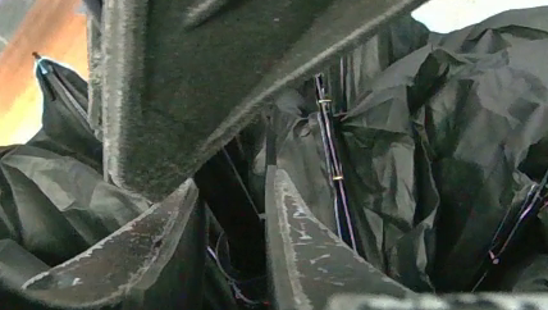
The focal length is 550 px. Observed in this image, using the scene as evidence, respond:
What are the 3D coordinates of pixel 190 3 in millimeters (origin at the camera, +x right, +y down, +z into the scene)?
(-12, -22, 78)

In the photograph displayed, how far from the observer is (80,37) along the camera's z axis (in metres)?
0.51

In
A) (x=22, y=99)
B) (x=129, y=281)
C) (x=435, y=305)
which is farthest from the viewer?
(x=22, y=99)

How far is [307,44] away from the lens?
89mm

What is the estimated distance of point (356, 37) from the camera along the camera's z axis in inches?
3.44

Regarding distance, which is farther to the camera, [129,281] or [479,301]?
[129,281]

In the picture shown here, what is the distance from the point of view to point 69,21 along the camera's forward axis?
1.720ft

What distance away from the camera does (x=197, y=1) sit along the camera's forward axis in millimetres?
78

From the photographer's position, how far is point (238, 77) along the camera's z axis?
0.09 m

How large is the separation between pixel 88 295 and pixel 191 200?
47 mm

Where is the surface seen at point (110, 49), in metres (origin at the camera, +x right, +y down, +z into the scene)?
(-0.024, -0.016, 0.079)

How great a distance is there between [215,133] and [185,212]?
0.02m

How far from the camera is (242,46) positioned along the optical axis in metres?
0.09

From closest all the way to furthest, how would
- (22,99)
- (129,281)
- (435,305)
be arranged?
(435,305), (129,281), (22,99)

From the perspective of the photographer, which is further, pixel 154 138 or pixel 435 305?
pixel 154 138

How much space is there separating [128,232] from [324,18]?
0.05m

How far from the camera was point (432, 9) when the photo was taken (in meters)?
0.43

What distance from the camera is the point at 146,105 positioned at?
8.7 centimetres

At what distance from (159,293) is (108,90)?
3.3 cm

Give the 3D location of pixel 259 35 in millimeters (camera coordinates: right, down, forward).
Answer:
(-2, -19, 86)
